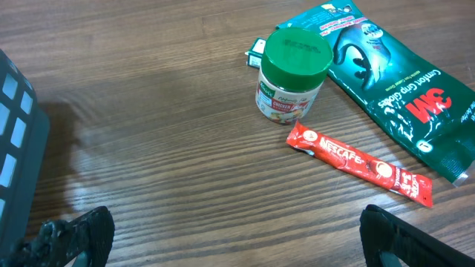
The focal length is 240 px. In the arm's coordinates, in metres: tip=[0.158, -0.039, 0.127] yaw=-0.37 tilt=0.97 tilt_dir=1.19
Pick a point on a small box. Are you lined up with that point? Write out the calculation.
Small box: pixel (254, 53)
Where the gripper would land if it went straight down: (233, 247)
Gap right in the picture ≈ 0.023 m
Gap up in the picture ≈ 0.223 m
Picture right, in the arm's axes = (cos(yaw), sin(yaw)) = (cos(-0.37), sin(-0.37)) = (0.932, -0.362)
Picture up, in the arm's axes = (-sin(yaw), cos(yaw)) = (0.362, 0.932)
Move = gap right · picture right + gap up · picture up = 0.023 · (0.932, -0.362) + 0.223 · (0.362, 0.932) = (0.102, 0.200) m
Goal = tip + move = (0.158, -0.039) + (0.102, 0.200) = (0.260, 0.161) m
Distance to move = √(0.102² + 0.200²) = 0.225 m
Lined up (within 0.02 m)? 0.225 ≥ 0.02, so no
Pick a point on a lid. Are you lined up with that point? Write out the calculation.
Lid: pixel (297, 56)
Where the gripper would land if it went straight down: (233, 247)
Gap right in the picture ≈ 0.055 m
Gap up in the picture ≈ 0.156 m
Picture right, in the arm's axes = (cos(yaw), sin(yaw)) = (cos(-0.37), sin(-0.37)) = (0.932, -0.362)
Picture up, in the arm's axes = (-sin(yaw), cos(yaw)) = (0.362, 0.932)
Move = gap right · picture right + gap up · picture up = 0.055 · (0.932, -0.362) + 0.156 · (0.362, 0.932) = (0.108, 0.125) m
Goal = tip + move = (0.158, -0.039) + (0.108, 0.125) = (0.266, 0.086) m
Distance to move = √(0.108² + 0.125²) = 0.165 m
Lined up (within 0.02 m)? 0.165 ≥ 0.02, so no
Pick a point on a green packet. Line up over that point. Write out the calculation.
Green packet: pixel (414, 99)
Where the gripper would land if it went straight down: (233, 247)
Gap right in the picture ≈ 0.217 m
Gap up in the picture ≈ 0.163 m
Picture right, in the arm's axes = (cos(yaw), sin(yaw)) = (cos(-0.37), sin(-0.37)) = (0.932, -0.362)
Picture up, in the arm's axes = (-sin(yaw), cos(yaw)) = (0.362, 0.932)
Move = gap right · picture right + gap up · picture up = 0.217 · (0.932, -0.362) + 0.163 · (0.362, 0.932) = (0.261, 0.073) m
Goal = tip + move = (0.158, -0.039) + (0.261, 0.073) = (0.419, 0.034) m
Distance to move = √(0.261² + 0.073²) = 0.271 m
Already lined up (within 0.02 m)? 0.271 ≥ 0.02, so no
